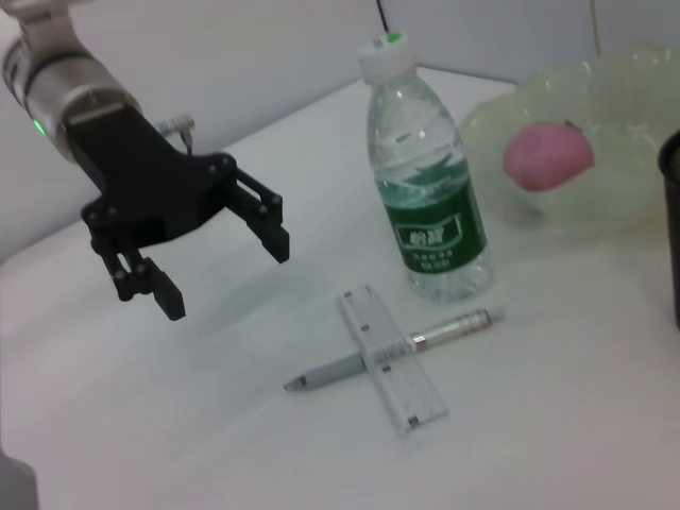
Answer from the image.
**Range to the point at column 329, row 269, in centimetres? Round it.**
53

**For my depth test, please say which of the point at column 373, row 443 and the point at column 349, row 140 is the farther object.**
point at column 349, row 140

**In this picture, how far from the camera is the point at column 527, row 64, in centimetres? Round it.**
70

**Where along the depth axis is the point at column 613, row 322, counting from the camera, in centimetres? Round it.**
38

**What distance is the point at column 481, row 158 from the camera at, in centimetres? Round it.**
54

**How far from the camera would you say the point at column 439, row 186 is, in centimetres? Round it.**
39

